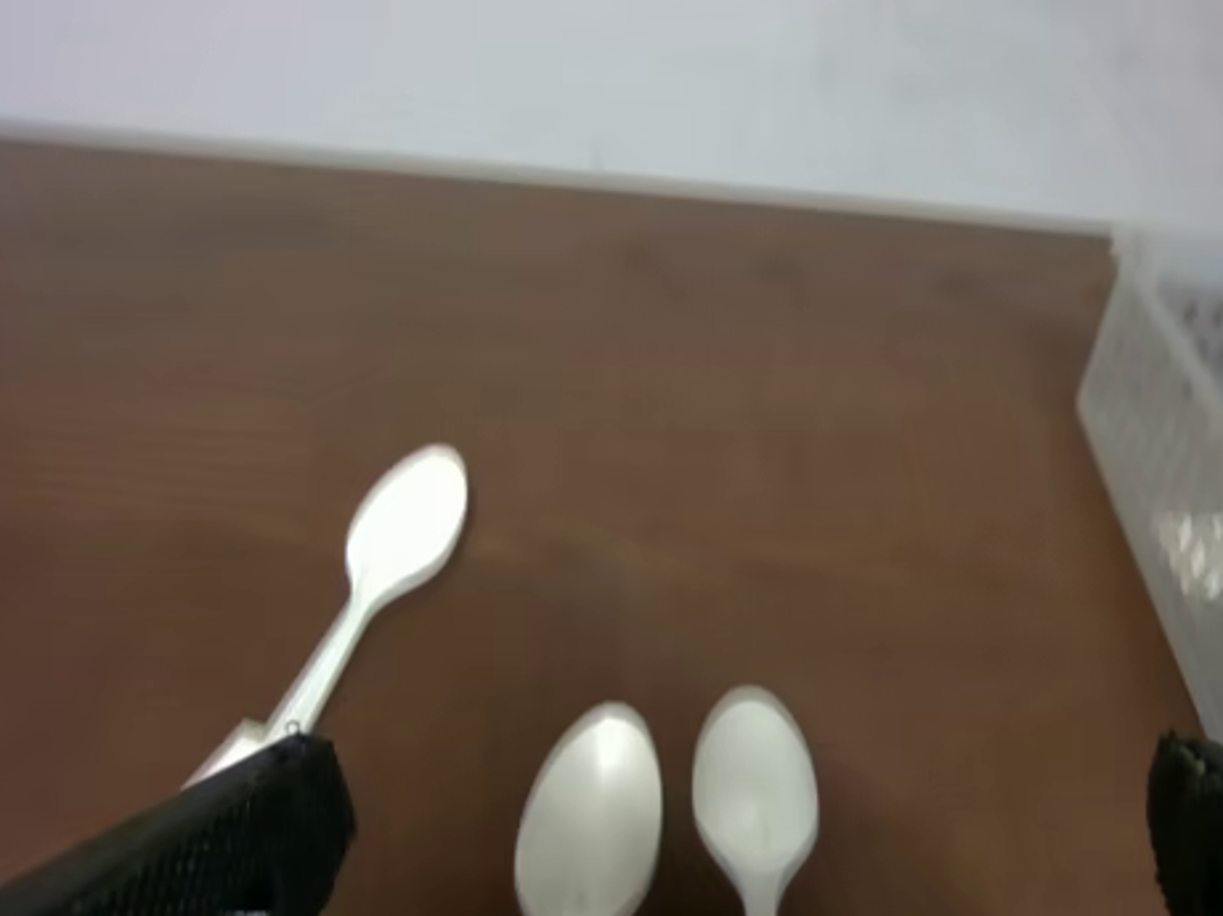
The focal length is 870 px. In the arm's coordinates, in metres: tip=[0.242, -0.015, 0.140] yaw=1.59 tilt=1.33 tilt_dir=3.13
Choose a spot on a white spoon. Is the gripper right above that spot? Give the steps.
White spoon: pixel (409, 516)
Spot straight below the gripper: below the picture
Gap right in the picture ≈ -0.106 m
Gap up in the picture ≈ 0.183 m
Picture right, in the arm's axes = (cos(yaw), sin(yaw)) = (cos(1.59), sin(1.59)) = (-0.019, 1.000)
Picture up, in the arm's axes = (-sin(yaw), cos(yaw)) = (-1.000, -0.019)
Move = gap right * picture right + gap up * picture up = -0.106 * (-0.019, 1.000) + 0.183 * (-1.000, -0.019) = (-0.181, -0.109) m
Goal = tip + move = (0.242, -0.015) + (-0.181, -0.109) = (0.061, -0.124) m
Distance to move = sqrt((-0.181)^2 + (-0.109)^2) = 0.211 m
Lined up (within 0.02 m)? 0.211 >= 0.02, so no
